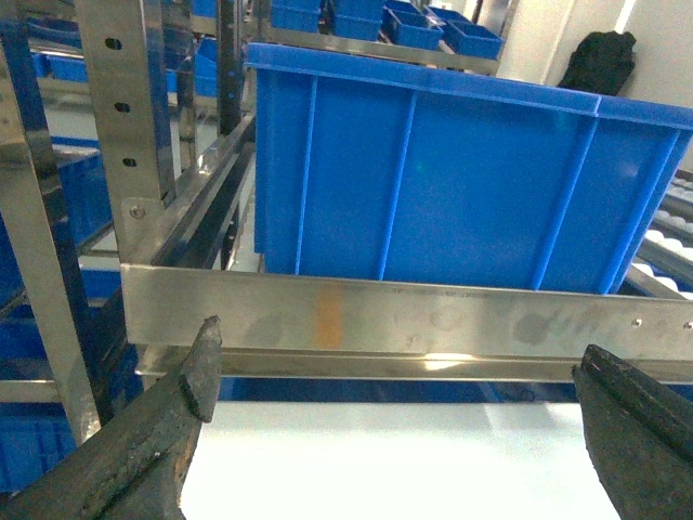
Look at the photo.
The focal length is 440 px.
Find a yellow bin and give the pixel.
I can't tell, because I don't see any yellow bin.
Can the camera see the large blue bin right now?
Yep.
